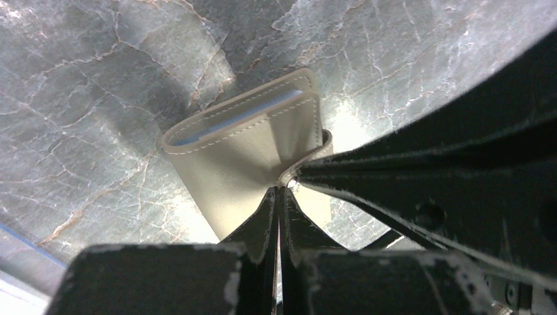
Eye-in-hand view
Operator: quick check: the khaki card holder @ (246, 147) left or right of the tool tip
Robot: From what I can see, left.
Operator: how far till the fingertips are even with the khaki card holder @ (246, 147)
Robot: 1 cm more.
